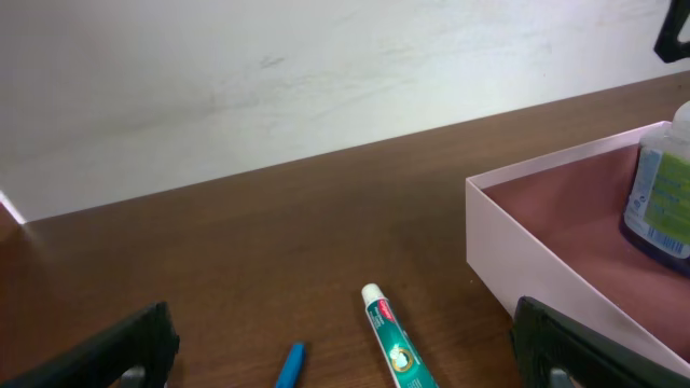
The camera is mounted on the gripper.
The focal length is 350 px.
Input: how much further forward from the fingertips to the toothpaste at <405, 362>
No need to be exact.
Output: 0.09 m.
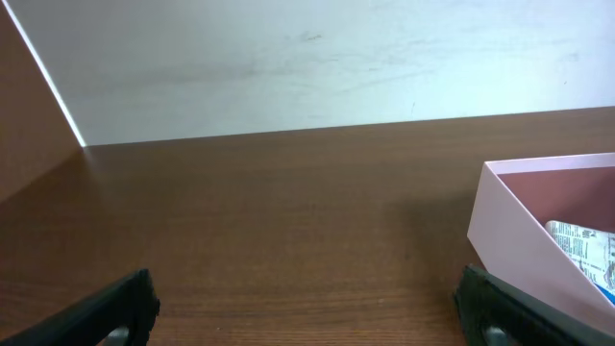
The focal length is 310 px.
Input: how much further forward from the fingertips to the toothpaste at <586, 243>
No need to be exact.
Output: 0.14 m.
